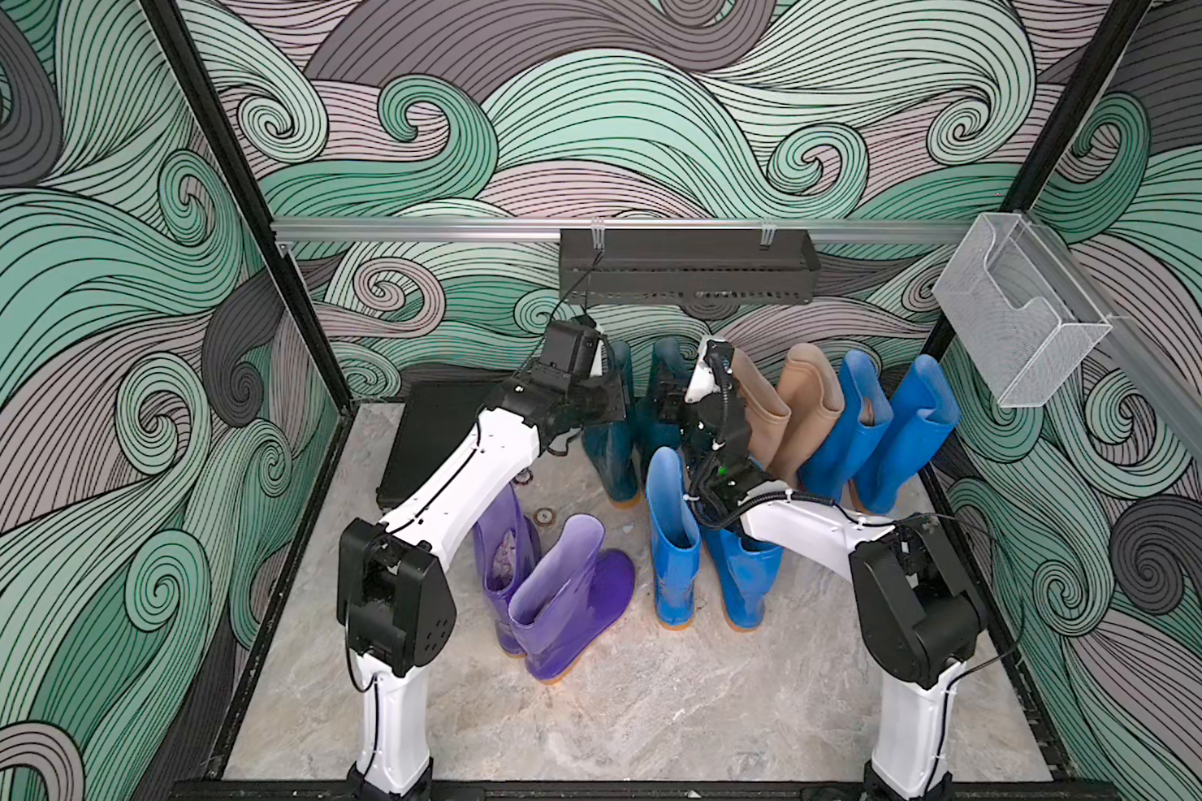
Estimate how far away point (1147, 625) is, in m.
0.74
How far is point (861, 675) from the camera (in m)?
0.88
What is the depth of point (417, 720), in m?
0.62
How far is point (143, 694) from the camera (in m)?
0.74
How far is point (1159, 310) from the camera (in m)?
0.72
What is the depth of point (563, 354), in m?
0.67
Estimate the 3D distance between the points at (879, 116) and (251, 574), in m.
1.19
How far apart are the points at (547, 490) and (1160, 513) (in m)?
0.86
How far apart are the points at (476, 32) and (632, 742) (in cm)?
97.5
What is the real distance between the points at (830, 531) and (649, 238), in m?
0.58
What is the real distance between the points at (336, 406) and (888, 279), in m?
1.11
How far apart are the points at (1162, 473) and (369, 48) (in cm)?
114.3
